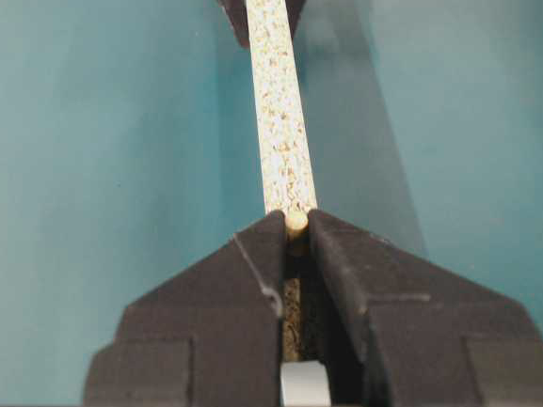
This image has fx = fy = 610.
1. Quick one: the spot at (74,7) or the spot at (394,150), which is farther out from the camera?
the spot at (74,7)
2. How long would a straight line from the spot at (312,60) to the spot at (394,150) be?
approx. 2.2 in
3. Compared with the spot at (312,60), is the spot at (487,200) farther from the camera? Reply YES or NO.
NO
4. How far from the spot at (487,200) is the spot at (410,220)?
approx. 1.1 in
